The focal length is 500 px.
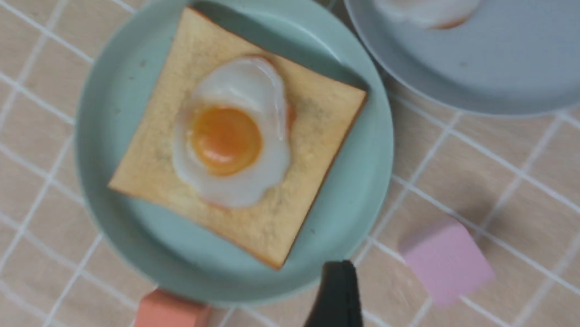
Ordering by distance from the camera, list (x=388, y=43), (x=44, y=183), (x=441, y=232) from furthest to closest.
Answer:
(x=44, y=183) → (x=388, y=43) → (x=441, y=232)

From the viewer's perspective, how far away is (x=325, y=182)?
30.0cm

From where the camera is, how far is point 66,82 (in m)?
0.319

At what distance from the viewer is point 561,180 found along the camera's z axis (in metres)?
0.288

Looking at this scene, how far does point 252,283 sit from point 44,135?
0.163 metres

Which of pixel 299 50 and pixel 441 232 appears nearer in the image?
pixel 441 232

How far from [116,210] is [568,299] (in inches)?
10.72

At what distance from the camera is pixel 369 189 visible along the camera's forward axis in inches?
11.46

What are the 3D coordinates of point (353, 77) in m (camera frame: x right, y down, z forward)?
(0.036, -0.050, 0.292)

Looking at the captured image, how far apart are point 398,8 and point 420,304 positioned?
0.172 meters

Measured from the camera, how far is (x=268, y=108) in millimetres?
284

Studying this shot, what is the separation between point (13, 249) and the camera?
32.6 centimetres

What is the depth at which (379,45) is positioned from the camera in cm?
28.4

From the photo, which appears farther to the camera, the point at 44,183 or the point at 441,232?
the point at 44,183

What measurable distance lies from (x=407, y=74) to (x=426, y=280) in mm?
112

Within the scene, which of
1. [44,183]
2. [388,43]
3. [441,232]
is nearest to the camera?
[441,232]

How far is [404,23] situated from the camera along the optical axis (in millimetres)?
287

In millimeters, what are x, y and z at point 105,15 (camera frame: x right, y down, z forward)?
(-114, -92, 314)

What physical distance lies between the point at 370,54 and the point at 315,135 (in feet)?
0.194

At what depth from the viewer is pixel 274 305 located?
30.9cm

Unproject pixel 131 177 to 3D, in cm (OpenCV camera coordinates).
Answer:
(-9.4, 0.8, 29.7)

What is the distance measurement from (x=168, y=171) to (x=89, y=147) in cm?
5.4
